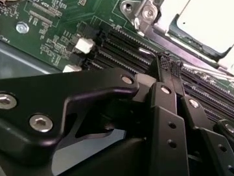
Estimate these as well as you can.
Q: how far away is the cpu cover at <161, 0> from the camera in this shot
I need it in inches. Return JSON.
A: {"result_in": 5.8}
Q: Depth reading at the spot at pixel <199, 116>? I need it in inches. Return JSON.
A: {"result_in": 4.5}
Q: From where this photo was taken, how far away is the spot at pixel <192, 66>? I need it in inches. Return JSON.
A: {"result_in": 6.8}
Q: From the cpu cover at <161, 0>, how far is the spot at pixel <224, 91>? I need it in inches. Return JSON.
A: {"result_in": 3.2}
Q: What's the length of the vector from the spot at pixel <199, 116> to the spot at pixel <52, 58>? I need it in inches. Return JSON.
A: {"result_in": 4.3}
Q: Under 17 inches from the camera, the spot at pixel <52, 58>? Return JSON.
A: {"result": true}
